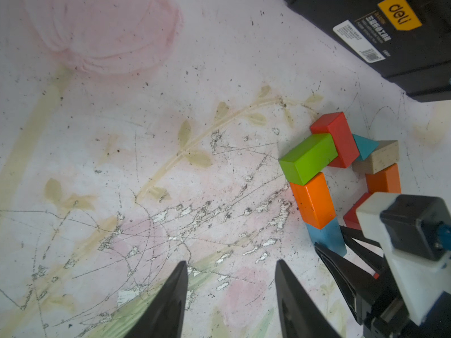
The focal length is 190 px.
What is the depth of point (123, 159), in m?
0.170
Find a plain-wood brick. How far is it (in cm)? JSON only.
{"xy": [380, 157], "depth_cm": 25.9}
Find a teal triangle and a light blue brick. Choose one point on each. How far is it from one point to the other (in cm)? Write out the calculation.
Teal triangle: pixel (364, 148), depth ~ 24.4 cm
Light blue brick: pixel (326, 237), depth ~ 23.4 cm
Offset in the image plane ~ 11.8 cm
Depth offset = 24.4 - 23.4 = 1.0 cm
Total distance = sqrt(offset in the image plane**2 + depth offset**2) = sqrt(11.8**2 + 1.0**2) = 11.8 cm
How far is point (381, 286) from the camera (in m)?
0.171
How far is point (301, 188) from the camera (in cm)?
22.0
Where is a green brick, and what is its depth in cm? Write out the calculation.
Pixel: (308, 159)
Edge pixels: (285, 177), (333, 140)
Apparent span = sqrt((333 - 285)**2 + (177 - 140)**2) = 61 px
Actual span ~ 6.8 cm
Depth = focal length * actual span / apparent span = 190 * 6.8 / 61 = 21.2 cm
